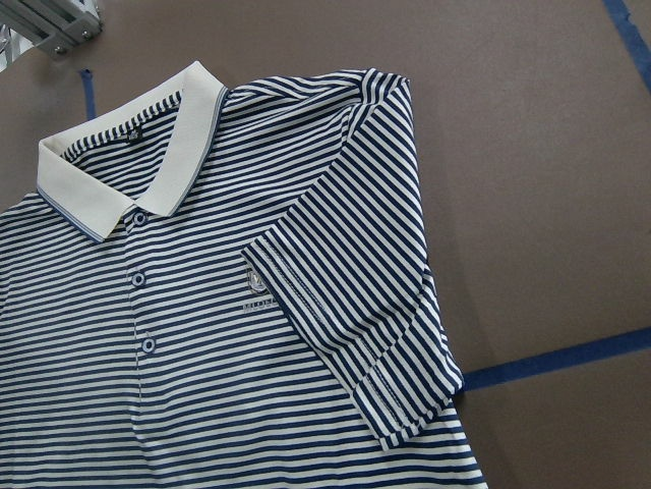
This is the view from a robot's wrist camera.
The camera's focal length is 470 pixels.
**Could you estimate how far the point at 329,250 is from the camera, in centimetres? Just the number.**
31.0

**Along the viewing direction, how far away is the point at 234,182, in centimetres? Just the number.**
35.1

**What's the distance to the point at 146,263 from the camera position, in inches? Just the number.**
14.0

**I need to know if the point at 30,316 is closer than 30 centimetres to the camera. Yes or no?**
No.

